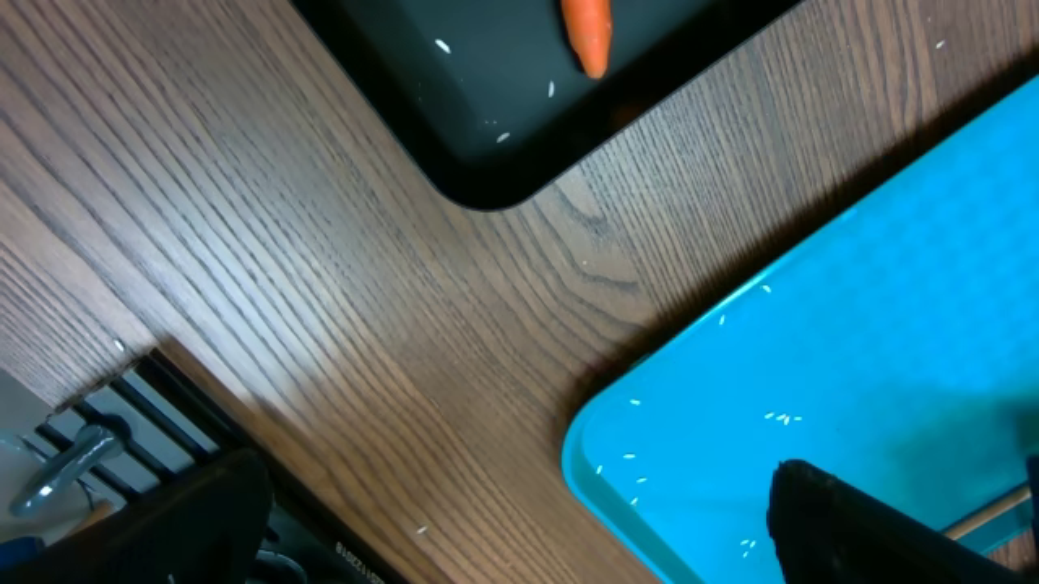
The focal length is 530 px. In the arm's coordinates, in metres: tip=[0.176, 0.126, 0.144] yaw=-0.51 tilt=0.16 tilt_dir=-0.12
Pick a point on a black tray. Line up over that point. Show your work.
Black tray: pixel (452, 98)
Going straight down, the gripper lands at: (468, 236)
Offset right in the image ≈ -0.005 m
Offset up in the image ≈ 0.058 m
Image right, in the arm's axes = (cos(yaw), sin(yaw)) = (cos(-0.51), sin(-0.51)) = (0.873, -0.488)
Image up, in the arm's axes = (-sin(yaw), cos(yaw)) = (0.488, 0.873)
Move = offset right * image right + offset up * image up = -0.005 * (0.873, -0.488) + 0.058 * (0.488, 0.873) = (0.024, 0.053) m
Target = tip + move = (0.176, 0.126) + (0.024, 0.053) = (0.200, 0.179) m
Length of the move = sqrt(0.024^2 + 0.053^2) = 0.058 m
Lined up before moving (within 0.02 m)? 0.058 >= 0.02, so no
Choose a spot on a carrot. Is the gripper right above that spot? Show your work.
Carrot: pixel (593, 33)
Going straight down, the gripper lands at: (468, 236)
Offset right in the image ≈ 0.047 m
Offset up in the image ≈ 0.081 m
Image right, in the arm's axes = (cos(yaw), sin(yaw)) = (cos(-0.51), sin(-0.51)) = (0.873, -0.488)
Image up, in the arm's axes = (-sin(yaw), cos(yaw)) = (0.488, 0.873)
Move = offset right * image right + offset up * image up = 0.047 * (0.873, -0.488) + 0.081 * (0.488, 0.873) = (0.081, 0.048) m
Target = tip + move = (0.176, 0.126) + (0.081, 0.048) = (0.257, 0.174) m
Length of the move = sqrt(0.081^2 + 0.048^2) = 0.094 m
Lined up (within 0.02 m)? 0.094 >= 0.02, so no
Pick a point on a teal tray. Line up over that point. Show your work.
Teal tray: pixel (874, 339)
Going straight down, the gripper lands at: (468, 236)
Offset right in the image ≈ 0.221 m
Offset up in the image ≈ -0.065 m
Image right, in the arm's axes = (cos(yaw), sin(yaw)) = (cos(-0.51), sin(-0.51)) = (0.873, -0.488)
Image up, in the arm's axes = (-sin(yaw), cos(yaw)) = (0.488, 0.873)
Move = offset right * image right + offset up * image up = 0.221 * (0.873, -0.488) + (-0.065) * (0.488, 0.873) = (0.161, -0.165) m
Target = tip + move = (0.176, 0.126) + (0.161, -0.165) = (0.337, -0.039) m
Length of the move = sqrt(0.161^2 + (-0.165)^2) = 0.231 m
Lined up before moving (within 0.02 m)? 0.231 >= 0.02, so no
